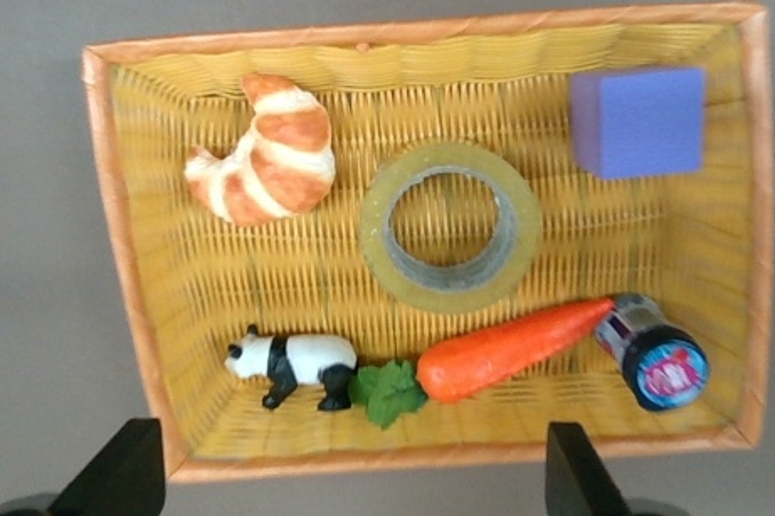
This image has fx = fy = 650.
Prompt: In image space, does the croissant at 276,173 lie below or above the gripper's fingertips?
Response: Above

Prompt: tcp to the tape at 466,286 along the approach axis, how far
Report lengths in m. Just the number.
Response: 0.256

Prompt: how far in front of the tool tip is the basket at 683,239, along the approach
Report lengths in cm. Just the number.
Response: 28.5

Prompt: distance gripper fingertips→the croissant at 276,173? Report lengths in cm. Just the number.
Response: 25.7

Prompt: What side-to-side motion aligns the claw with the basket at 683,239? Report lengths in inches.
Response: 8.2 right

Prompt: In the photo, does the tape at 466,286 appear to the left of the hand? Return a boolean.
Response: False

